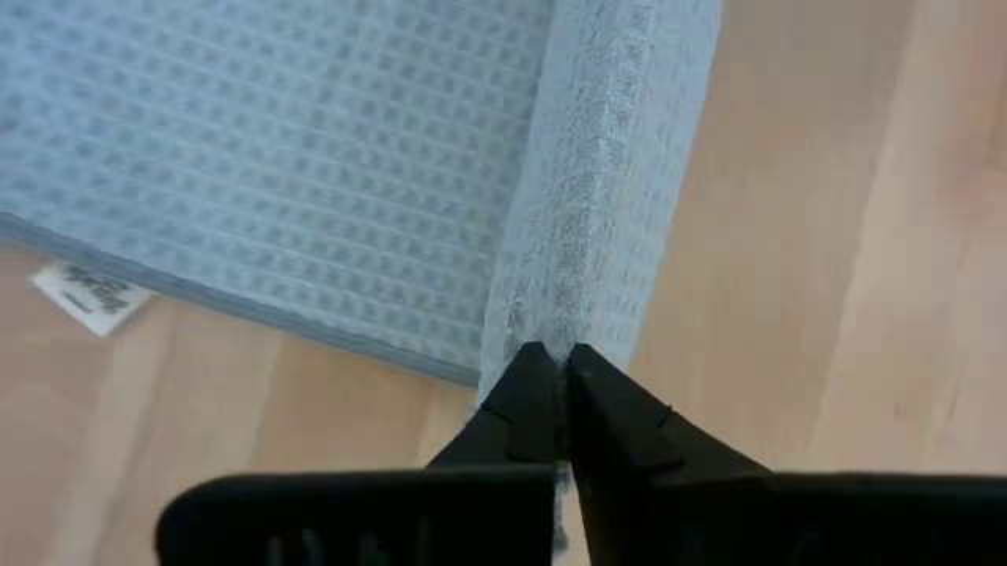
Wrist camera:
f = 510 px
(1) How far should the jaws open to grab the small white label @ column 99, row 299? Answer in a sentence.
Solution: From the image, the width of the small white label @ column 99, row 299 is estimated at 1.4 cm.
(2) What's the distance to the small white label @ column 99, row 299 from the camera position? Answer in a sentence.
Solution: The distance from the camera to the small white label @ column 99, row 299 is 14.6 cm.
